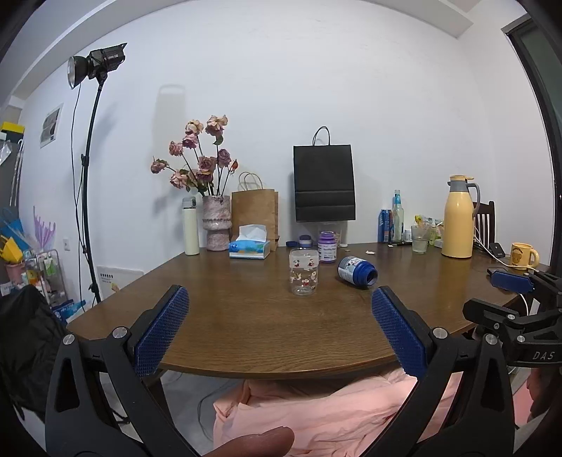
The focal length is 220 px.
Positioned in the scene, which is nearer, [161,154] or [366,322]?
[366,322]

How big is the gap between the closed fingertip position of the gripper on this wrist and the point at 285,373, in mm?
171

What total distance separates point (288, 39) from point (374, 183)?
3.164 ft

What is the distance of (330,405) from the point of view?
0.634 ft

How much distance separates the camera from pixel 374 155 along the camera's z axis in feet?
3.215

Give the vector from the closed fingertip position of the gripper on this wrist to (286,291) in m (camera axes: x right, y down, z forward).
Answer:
(0.017, 0.119, 0.342)

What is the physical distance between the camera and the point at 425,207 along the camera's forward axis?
1.005m

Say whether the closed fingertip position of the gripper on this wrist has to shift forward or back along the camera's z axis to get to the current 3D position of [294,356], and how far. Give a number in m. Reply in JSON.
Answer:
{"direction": "forward", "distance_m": 0.117}

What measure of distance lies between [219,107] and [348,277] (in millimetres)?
964

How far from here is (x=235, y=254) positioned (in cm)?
76.8

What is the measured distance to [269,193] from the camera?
918mm

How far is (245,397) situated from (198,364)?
12.2 centimetres

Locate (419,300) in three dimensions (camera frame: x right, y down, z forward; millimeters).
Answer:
(294, 159, 360)

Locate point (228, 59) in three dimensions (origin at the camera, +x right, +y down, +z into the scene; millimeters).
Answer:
(-276, -900, 919)

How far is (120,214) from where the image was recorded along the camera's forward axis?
3.211 feet

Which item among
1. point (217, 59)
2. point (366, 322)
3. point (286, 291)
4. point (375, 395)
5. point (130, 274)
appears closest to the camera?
point (375, 395)

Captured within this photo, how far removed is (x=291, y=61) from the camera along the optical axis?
3.046 feet

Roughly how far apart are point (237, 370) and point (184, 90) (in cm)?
123.3

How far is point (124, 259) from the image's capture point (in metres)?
1.002

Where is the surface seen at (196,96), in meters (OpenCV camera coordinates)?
(-0.431, -0.666, 0.936)

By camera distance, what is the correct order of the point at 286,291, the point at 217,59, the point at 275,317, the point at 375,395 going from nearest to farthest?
the point at 375,395 → the point at 275,317 → the point at 286,291 → the point at 217,59

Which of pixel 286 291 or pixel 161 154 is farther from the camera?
pixel 161 154

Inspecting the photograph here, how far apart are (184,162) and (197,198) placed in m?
0.203

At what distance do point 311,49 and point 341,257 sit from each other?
1.117 meters

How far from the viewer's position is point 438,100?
953mm

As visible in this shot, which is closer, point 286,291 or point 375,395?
point 375,395

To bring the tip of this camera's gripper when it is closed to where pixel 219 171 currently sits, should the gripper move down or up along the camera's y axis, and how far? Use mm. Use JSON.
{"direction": "up", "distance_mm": 246}
